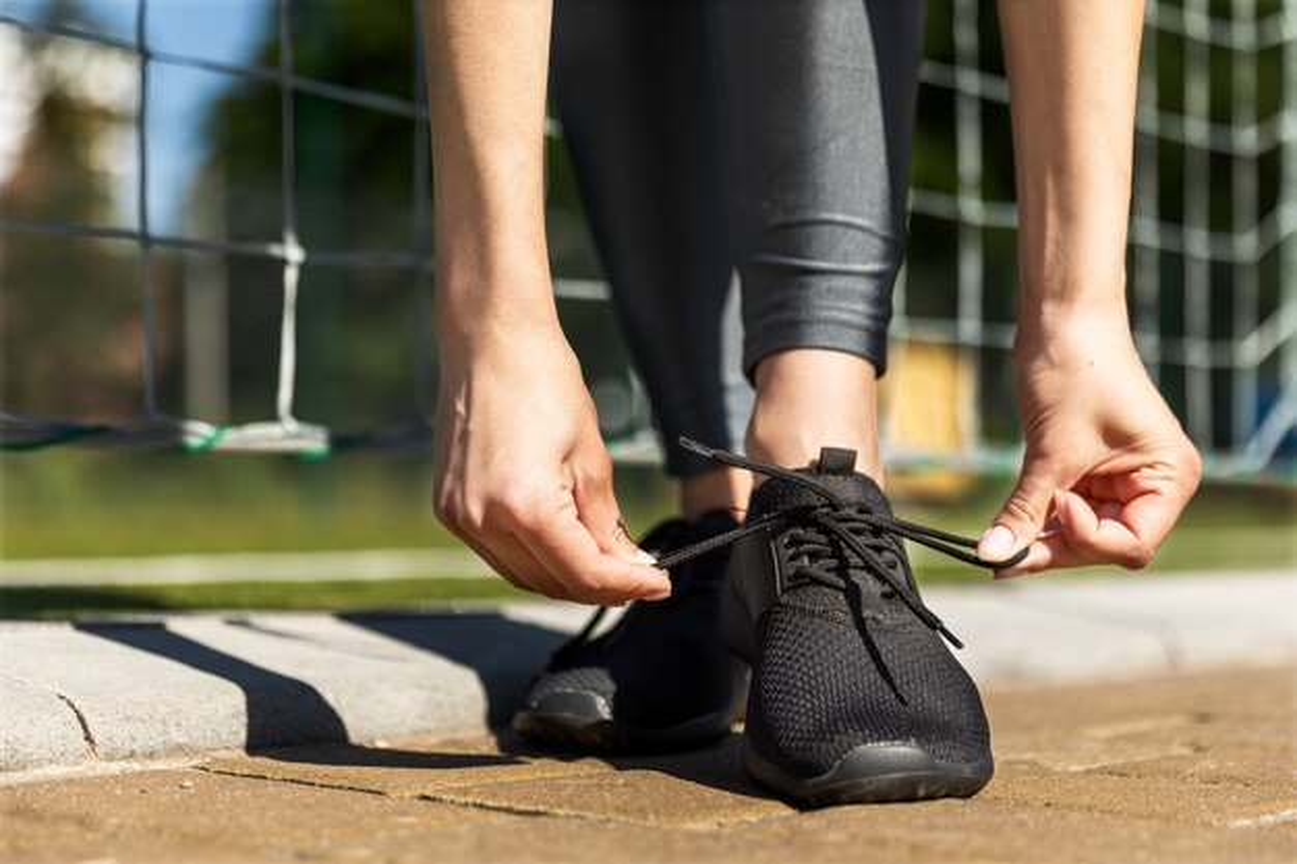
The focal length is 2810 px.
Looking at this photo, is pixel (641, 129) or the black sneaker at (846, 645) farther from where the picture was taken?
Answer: pixel (641, 129)
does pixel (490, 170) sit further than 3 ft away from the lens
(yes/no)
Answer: Yes
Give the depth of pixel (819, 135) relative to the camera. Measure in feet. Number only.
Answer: 4.1
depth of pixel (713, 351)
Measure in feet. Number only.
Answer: 4.7
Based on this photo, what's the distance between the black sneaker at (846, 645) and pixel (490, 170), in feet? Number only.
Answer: 0.8
